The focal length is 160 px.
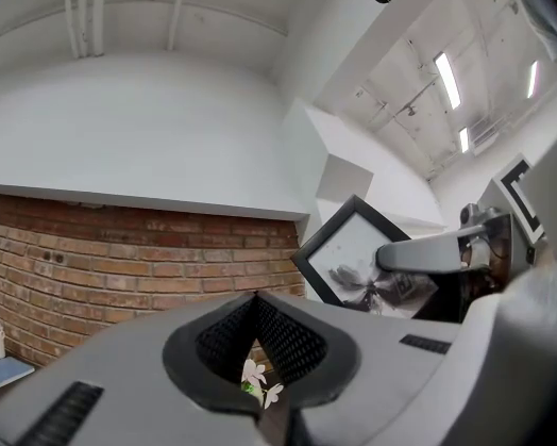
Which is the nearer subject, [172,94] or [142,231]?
[142,231]

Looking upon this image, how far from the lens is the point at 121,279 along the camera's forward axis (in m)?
0.404

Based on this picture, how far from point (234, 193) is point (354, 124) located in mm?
2307

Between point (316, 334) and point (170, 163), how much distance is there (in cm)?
69.7

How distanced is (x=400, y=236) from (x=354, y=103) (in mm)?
2587

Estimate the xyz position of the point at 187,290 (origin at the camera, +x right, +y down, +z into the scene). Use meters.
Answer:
(-0.331, 0.260, 0.523)

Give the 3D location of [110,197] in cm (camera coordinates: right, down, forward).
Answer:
(-58.8, -7.9, 37.7)

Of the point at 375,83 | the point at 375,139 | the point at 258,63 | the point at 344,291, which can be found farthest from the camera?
the point at 375,139

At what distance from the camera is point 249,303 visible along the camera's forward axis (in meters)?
0.100

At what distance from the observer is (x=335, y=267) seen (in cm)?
16.4

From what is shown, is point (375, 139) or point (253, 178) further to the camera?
point (375, 139)

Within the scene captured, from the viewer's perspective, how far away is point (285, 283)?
0.740 meters

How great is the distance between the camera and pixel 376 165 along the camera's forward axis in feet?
5.236

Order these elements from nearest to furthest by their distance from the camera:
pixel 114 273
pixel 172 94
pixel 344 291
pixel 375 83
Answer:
pixel 344 291, pixel 114 273, pixel 172 94, pixel 375 83

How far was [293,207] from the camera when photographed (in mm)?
762

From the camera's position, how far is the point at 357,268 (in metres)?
0.159

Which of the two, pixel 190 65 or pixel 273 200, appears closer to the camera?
pixel 273 200

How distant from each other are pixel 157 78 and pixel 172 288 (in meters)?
1.306

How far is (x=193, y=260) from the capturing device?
57.4cm

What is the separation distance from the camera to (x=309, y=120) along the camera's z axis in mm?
777

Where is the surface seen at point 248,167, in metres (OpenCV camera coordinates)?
(-0.139, -0.261, 0.715)

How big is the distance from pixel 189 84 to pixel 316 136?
93.2 centimetres

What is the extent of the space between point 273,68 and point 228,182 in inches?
67.47
